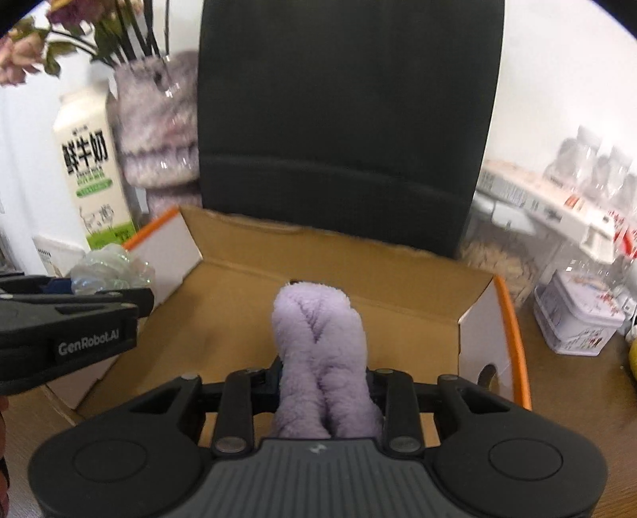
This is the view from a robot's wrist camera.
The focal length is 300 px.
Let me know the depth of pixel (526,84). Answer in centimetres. 20.7 centimetres
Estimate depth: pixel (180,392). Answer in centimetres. 7.6 centimetres
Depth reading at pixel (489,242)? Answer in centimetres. 24.8 centimetres
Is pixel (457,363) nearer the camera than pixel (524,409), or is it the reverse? Pixel (524,409)
